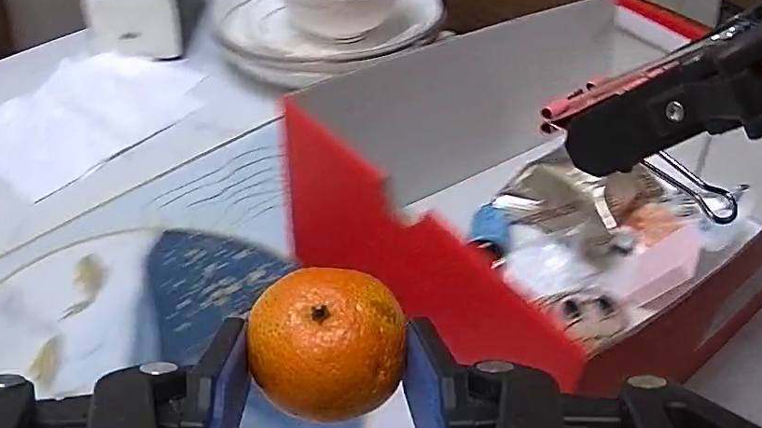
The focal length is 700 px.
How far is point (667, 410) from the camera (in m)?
0.09
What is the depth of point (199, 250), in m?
0.42
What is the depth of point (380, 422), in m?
0.32
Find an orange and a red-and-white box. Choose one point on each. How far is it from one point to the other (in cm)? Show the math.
Orange: pixel (325, 336), depth ≈ 14.1 cm
Red-and-white box: pixel (403, 146), depth ≈ 42.1 cm
Offset in the image plane ≈ 6.7 cm
Depth offset = 42.1 − 14.1 = 28.0 cm
Total distance = √(offset in the image plane² + depth offset²) = √(6.7² + 28.0²) = 28.8 cm
